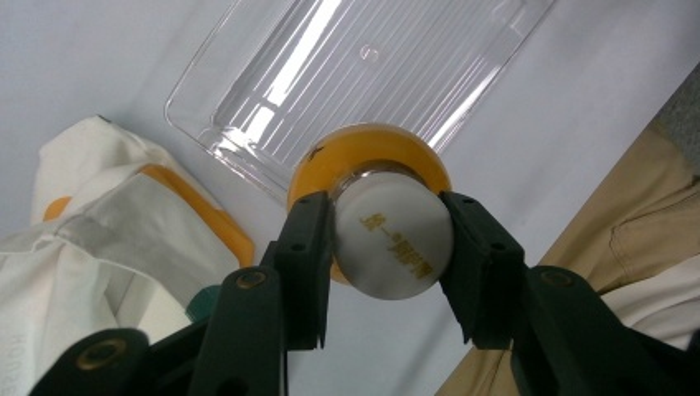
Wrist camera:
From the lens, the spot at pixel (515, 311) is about 76 mm away.
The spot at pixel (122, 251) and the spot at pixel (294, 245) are 155 mm apart.
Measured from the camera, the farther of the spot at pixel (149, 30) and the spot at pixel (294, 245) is the spot at pixel (149, 30).
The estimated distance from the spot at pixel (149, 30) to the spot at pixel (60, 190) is 140 mm.
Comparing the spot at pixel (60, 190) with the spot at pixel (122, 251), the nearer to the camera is the spot at pixel (122, 251).
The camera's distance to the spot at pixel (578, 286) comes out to 66 mm.
